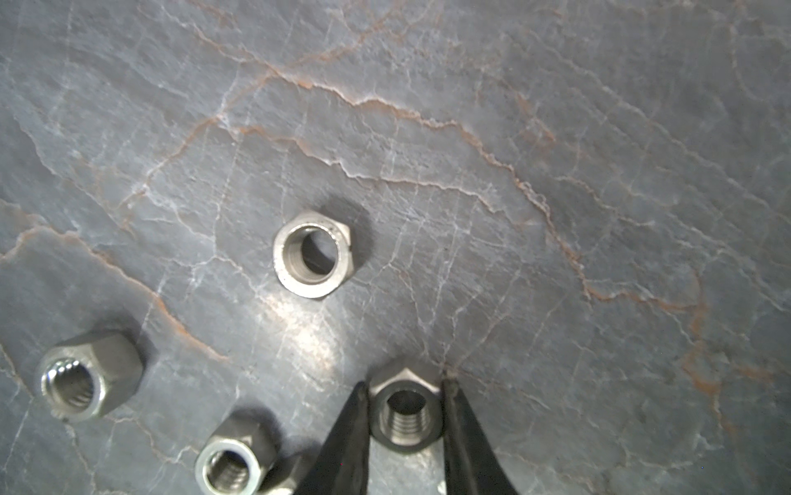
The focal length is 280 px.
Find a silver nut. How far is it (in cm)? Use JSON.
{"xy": [237, 454], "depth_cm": 9.8}
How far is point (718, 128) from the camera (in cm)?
8.7
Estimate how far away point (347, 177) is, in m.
0.092
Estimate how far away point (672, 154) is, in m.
0.088
